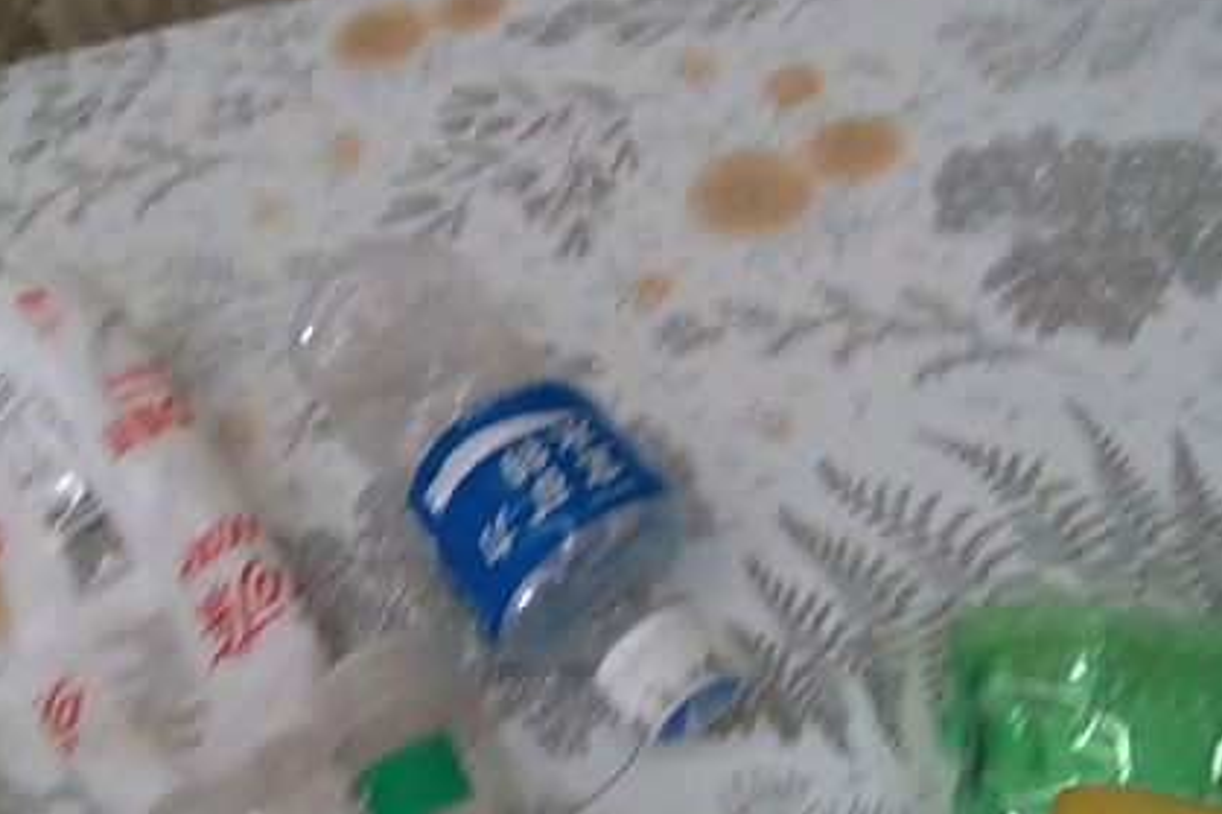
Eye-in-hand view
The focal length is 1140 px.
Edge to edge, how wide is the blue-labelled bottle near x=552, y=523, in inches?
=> 2.2 inches
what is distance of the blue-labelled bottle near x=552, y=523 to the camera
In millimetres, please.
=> 271 millimetres
